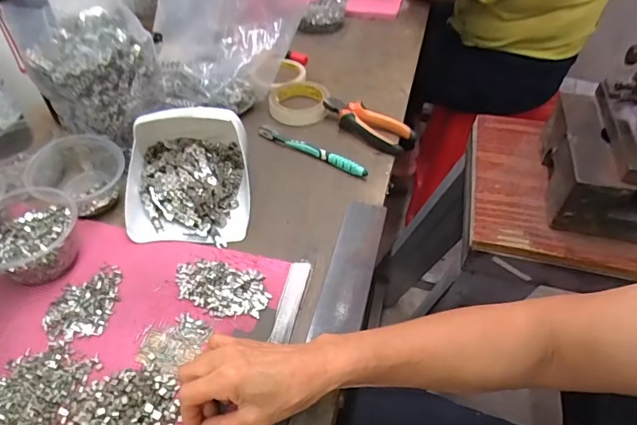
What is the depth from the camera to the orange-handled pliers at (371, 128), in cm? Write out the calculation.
Edge pixels: (323, 103), (414, 146)
True size across the view ≈ 15.1 cm
Size in pixels = sqrt((414 - 323)^2 + (146 - 103)^2) = 101 px
Focal length ≈ 440 px
Distance from the camera = focal length * true size / size in pixels = 440 * 15.1 / 101 = 65.8 cm
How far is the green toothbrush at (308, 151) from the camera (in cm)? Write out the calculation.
Edge pixels: (259, 128), (368, 175)
True size across the view ≈ 17.0 cm
Size in pixels = sqrt((368 - 259)^2 + (175 - 128)^2) = 119 px
Distance from the camera = focal length * true size / size in pixels = 440 * 17.0 / 119 = 62.9 cm
